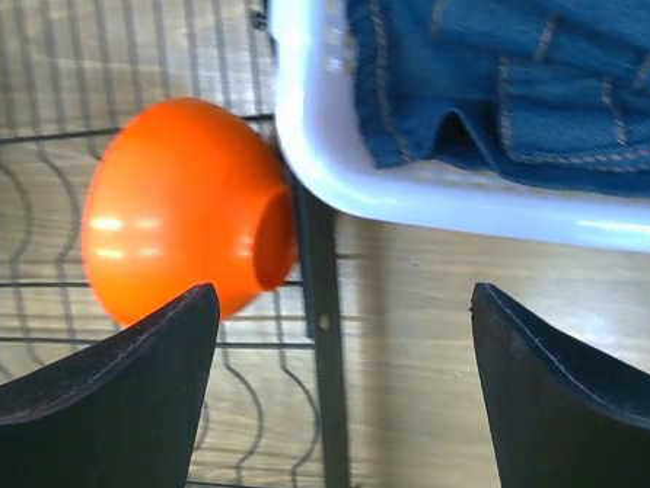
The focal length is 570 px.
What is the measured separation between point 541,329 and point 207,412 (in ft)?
1.021

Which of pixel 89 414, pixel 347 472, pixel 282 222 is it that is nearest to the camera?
pixel 89 414

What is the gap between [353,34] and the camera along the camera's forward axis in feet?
0.721

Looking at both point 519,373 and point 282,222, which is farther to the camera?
point 282,222

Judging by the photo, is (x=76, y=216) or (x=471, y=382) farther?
(x=76, y=216)

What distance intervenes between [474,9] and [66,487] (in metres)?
0.178

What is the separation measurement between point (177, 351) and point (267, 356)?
24.1 centimetres

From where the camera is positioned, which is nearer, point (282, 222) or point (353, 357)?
point (282, 222)

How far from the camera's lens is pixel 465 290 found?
30.8 centimetres

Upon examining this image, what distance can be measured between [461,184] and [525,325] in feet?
0.350

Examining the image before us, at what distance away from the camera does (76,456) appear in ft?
0.263

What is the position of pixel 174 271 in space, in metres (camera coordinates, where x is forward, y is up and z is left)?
(0.239, -0.011, 0.061)

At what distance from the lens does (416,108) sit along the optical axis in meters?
0.225

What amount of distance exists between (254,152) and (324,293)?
0.253 ft

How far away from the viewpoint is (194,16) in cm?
32.3

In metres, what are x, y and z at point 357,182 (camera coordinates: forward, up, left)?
(0.207, 0.022, -0.012)

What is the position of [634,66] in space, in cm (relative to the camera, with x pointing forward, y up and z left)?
(17.7, 5.8, -10.1)

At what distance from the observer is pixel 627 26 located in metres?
0.156

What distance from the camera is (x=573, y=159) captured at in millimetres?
194

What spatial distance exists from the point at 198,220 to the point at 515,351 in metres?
0.165

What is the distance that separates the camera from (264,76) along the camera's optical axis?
0.317 meters

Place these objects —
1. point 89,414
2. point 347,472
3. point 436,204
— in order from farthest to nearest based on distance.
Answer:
point 347,472 → point 436,204 → point 89,414

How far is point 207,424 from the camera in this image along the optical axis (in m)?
0.380
